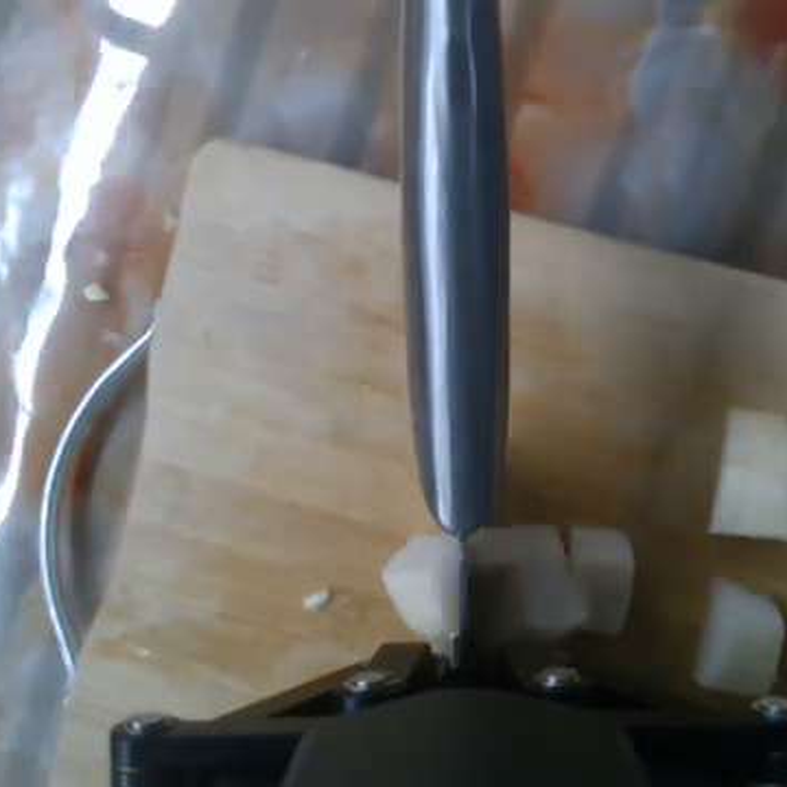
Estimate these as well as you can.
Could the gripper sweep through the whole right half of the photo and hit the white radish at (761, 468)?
yes

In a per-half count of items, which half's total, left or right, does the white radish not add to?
left

